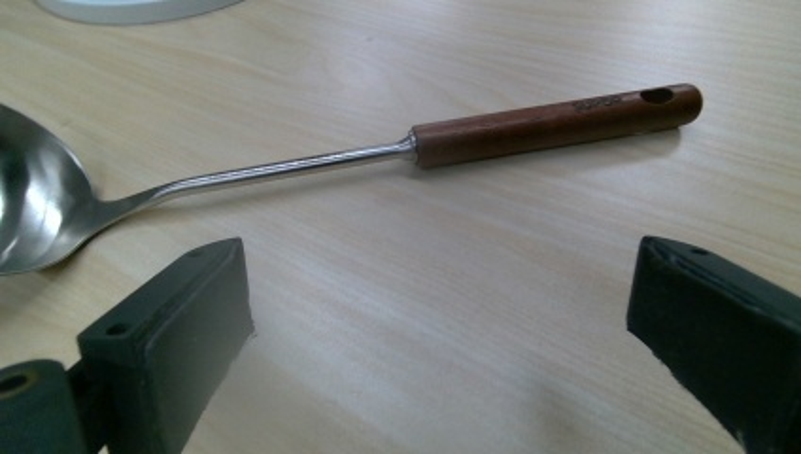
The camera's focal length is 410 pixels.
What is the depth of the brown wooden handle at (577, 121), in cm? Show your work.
Actual span: about 12.3 cm
Endpoints: (417, 147), (702, 101)
Apparent span = sqrt((702 - 417)^2 + (147 - 101)^2) = 289 px
Distance from the camera = focal length * actual span / apparent span = 410 * 12.3 / 289 = 17.4 cm
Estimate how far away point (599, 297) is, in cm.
13.7
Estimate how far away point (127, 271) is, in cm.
15.0
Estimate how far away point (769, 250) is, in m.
0.145
